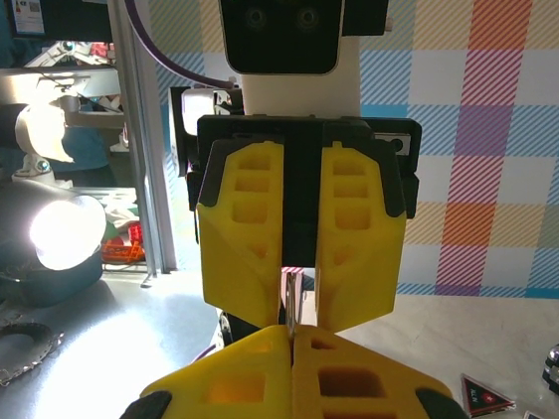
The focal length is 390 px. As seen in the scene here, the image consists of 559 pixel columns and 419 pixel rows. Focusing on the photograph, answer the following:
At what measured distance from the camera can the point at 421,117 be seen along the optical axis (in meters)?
0.66

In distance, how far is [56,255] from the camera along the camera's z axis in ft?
2.05

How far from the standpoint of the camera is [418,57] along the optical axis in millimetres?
625

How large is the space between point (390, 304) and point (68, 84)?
94.3 cm

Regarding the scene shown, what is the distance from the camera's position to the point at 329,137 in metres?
0.15

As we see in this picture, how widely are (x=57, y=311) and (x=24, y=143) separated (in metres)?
0.47

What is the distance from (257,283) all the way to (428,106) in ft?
2.09

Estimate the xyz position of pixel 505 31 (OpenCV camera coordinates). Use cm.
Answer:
(35.6, -28.1, 59.7)

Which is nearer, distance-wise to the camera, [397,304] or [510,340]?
[510,340]

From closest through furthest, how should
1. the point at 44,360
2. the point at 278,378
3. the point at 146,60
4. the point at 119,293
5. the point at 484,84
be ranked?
the point at 278,378
the point at 44,360
the point at 484,84
the point at 146,60
the point at 119,293

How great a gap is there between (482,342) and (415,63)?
0.45 meters

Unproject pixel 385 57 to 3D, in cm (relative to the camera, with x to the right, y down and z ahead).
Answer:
(17.3, -25.0, 63.0)

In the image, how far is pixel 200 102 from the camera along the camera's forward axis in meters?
0.44

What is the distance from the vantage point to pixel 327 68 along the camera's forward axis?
0.15m

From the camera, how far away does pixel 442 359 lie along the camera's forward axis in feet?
1.84

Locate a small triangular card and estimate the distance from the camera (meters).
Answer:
[484,395], 0.492 meters

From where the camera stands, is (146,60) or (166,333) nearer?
(166,333)

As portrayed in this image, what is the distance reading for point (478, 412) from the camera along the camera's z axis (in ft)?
1.55
